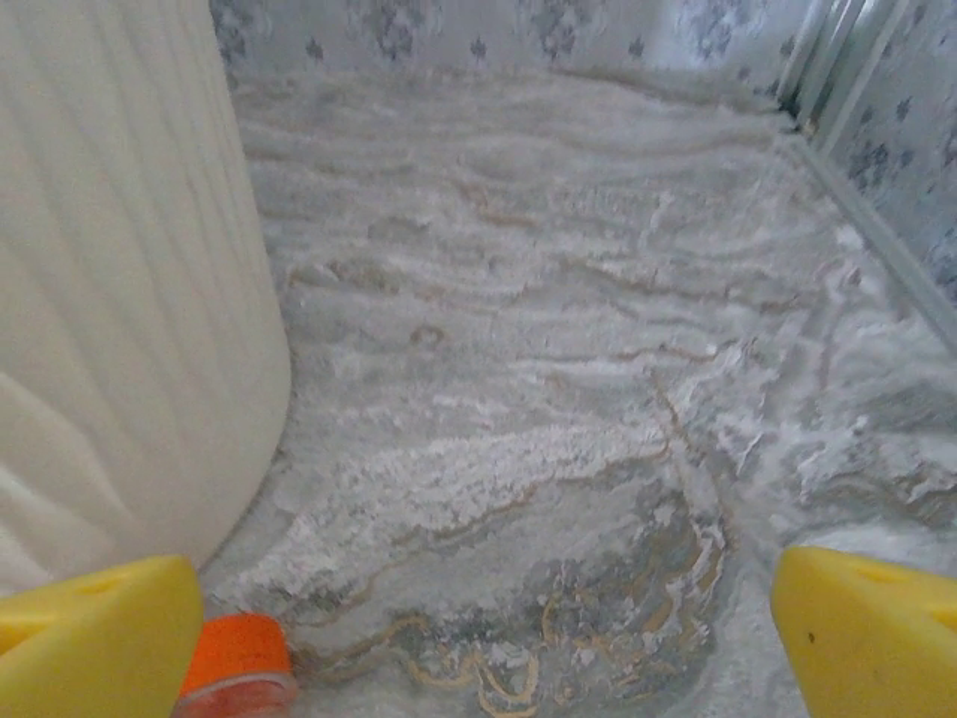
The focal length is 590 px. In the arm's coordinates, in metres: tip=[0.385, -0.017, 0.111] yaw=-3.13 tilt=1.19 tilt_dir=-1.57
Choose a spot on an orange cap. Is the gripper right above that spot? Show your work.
Orange cap: pixel (232, 666)
Going straight down, the gripper lands at: (480, 715)
Error right in the picture ≈ -0.061 m
Error up in the picture ≈ 0.005 m
Picture right, in the arm's axes = (cos(yaw), sin(yaw)) = (cos(-3.13), sin(-3.13)) = (-1.000, -0.012)
Picture up, in the arm's axes = (-sin(yaw), cos(yaw)) = (0.012, -1.000)
Move = error right · picture right + error up · picture up = -0.061 · (-1.000, -0.012) + 0.005 · (0.012, -1.000) = (0.061, -0.004) m
Goal = tip + move = (0.385, -0.017) + (0.061, -0.004) = (0.446, -0.021) m
Distance to move = √(0.061² + (-0.004)²) = 0.061 m
Lined up (within 0.02 m)? 0.061 ≥ 0.02, so no
